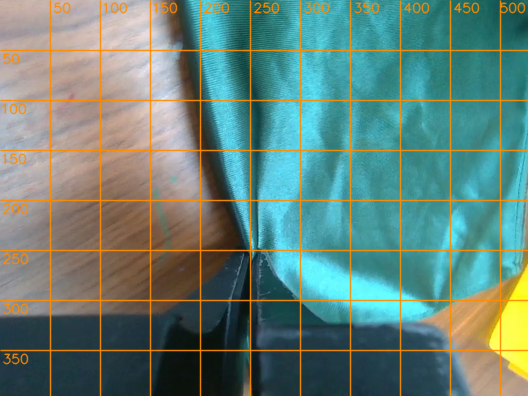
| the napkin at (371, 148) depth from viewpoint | 173 millimeters |
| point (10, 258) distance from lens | 111 millimeters |
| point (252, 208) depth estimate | 145 millimeters |
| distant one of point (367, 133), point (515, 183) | Point (515, 183) |
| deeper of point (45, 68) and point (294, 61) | Point (294, 61) |
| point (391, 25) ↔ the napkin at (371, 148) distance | 62 millimeters |
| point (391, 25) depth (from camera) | 159 millimeters |
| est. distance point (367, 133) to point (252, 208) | 75 millimeters |
